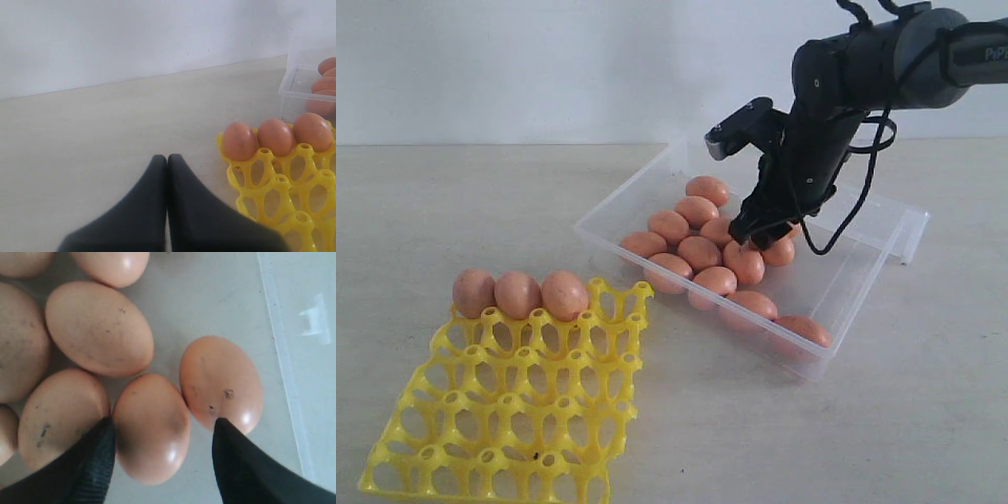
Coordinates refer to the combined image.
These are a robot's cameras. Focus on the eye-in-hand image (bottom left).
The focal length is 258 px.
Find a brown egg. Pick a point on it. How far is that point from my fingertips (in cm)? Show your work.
Where the fingertips would meet: at (166, 435), depth ≈ 12.0 cm
Brown egg: at (152, 428), depth ≈ 12.5 cm
Forward = object depth − fingertip depth = 12.5 − 12.0 = 0.5 cm
Right of the fingertips ≈ -0.6 cm
Down from the fingertips ≈ -0.2 cm
Straight-line distance = √(forward² + right² + down²) = √(0.5² + (-0.6)² + (-0.2)²) = 0.8 cm
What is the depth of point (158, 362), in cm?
16.5
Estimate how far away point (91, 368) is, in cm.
12.1
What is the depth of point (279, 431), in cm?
18.2
